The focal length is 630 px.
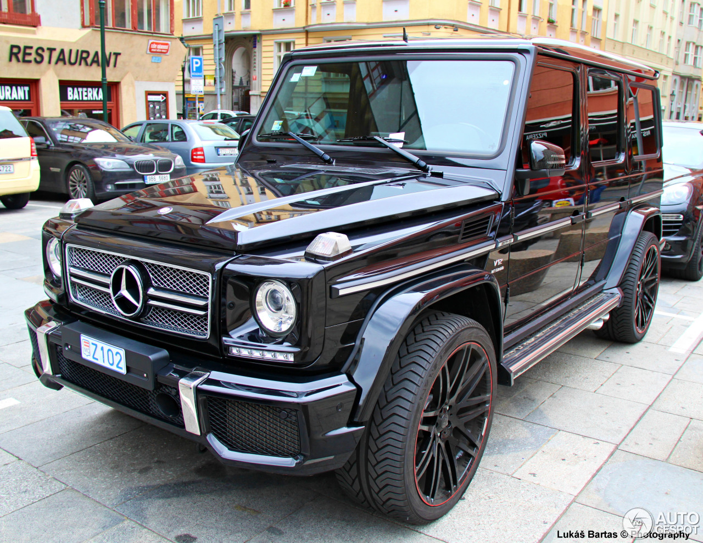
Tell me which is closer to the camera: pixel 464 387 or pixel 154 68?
pixel 464 387

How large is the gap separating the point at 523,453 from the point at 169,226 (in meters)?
2.08

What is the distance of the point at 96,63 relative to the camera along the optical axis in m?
21.9

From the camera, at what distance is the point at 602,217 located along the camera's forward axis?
4.27 metres

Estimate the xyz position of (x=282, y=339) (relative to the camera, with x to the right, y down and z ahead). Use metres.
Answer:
(-0.24, 0.23, 2.17)

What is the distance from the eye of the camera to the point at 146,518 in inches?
103

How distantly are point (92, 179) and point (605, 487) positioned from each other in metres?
10.1

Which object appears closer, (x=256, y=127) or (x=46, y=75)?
(x=256, y=127)

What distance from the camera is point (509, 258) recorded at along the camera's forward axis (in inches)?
124

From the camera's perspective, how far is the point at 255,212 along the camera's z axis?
2.47m

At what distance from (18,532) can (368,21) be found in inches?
1218

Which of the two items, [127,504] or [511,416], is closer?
[127,504]

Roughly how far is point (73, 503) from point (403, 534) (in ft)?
4.61

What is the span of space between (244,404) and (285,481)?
3.10 ft

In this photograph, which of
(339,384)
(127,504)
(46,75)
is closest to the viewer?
(339,384)

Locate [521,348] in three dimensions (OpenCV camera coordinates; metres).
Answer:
(0.88, 0.40, 3.29)

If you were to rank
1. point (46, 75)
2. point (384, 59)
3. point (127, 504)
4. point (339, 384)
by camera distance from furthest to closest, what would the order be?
point (46, 75) > point (384, 59) > point (127, 504) > point (339, 384)

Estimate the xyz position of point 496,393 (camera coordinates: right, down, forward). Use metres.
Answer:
(0.67, 0.57, 2.95)

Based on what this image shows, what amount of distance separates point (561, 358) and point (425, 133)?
2270 mm

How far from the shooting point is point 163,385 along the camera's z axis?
2.31 m

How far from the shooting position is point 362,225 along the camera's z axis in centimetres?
247

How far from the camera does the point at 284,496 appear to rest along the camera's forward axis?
2814 mm

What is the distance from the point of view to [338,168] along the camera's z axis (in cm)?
326
